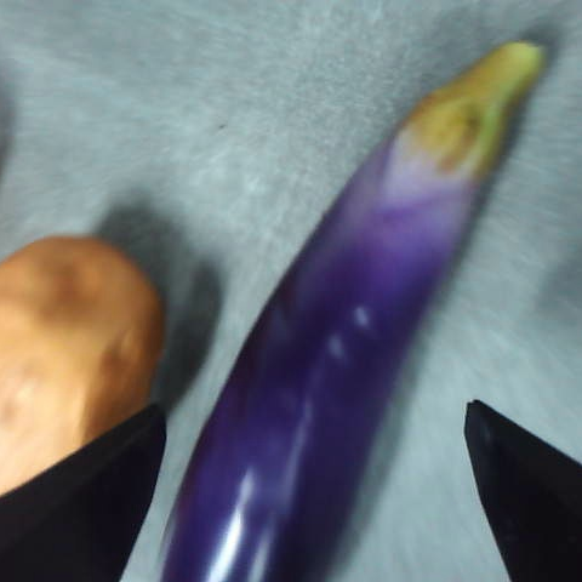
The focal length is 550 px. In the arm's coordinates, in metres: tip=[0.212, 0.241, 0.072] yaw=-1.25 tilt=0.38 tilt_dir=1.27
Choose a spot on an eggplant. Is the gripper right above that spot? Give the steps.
Eggplant: pixel (324, 352)
Going straight down, the gripper lands at: (324, 415)
Gap right in the picture ~ -0.002 m
Gap up in the picture ~ 0.014 m
Picture right, in the arm's axes = (cos(yaw), sin(yaw)) = (cos(-1.25), sin(-1.25)) = (0.315, -0.949)
Picture up, in the arm's axes = (-sin(yaw), cos(yaw)) = (0.949, 0.315)
Move = gap right * picture right + gap up * picture up = -0.002 * (0.315, -0.949) + 0.014 * (0.949, 0.315) = (0.013, 0.006) m
Target = tip + move = (0.212, 0.241) + (0.013, 0.006) = (0.225, 0.247) m
Distance to move = sqrt(0.013**2 + 0.006**2) = 0.014 m
Lined up (within 0.02 m)? 0.014 < 0.02, so yes
